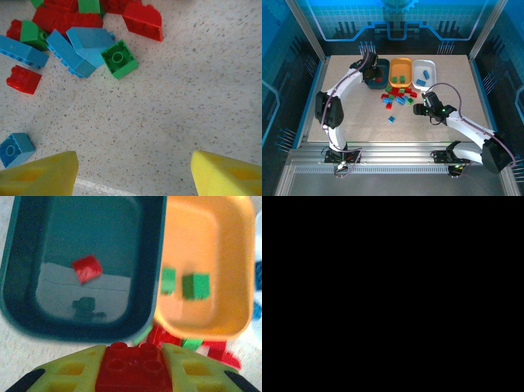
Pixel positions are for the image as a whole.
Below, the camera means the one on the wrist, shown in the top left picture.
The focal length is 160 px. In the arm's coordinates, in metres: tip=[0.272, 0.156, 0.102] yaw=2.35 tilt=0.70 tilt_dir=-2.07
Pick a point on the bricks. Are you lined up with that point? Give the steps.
Bricks: at (88, 47)
Where the gripper would land if it went straight down: (153, 146)
Offset right in the picture: about -0.059 m
Offset up in the picture: about 0.106 m
Picture right, in the arm's axes = (cos(yaw), sin(yaw)) = (cos(2.35), sin(2.35)) = (-0.703, 0.711)
Picture up, in the arm's axes = (-sin(yaw), cos(yaw)) = (-0.711, -0.703)
Move = offset right * picture right + offset up * picture up = -0.059 * (-0.703, 0.711) + 0.106 * (-0.711, -0.703) = (-0.034, -0.116) m
Goal = tip + move = (0.272, 0.156) + (-0.034, -0.116) = (0.238, 0.040) m
Length of the move = sqrt((-0.034)^2 + (-0.116)^2) = 0.121 m
Lined up (within 0.02 m)? 0.121 >= 0.02, so no
